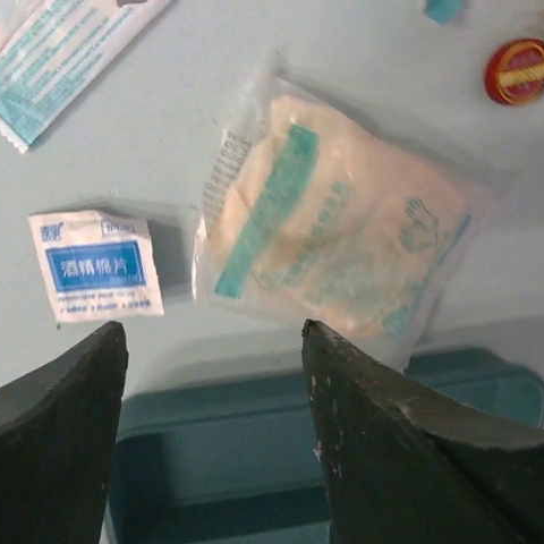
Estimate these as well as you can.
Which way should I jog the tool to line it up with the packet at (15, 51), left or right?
left

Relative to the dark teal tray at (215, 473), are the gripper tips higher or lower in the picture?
higher

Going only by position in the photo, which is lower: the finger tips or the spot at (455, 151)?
the finger tips

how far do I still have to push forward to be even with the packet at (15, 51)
9 cm

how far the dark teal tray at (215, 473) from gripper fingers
14 cm

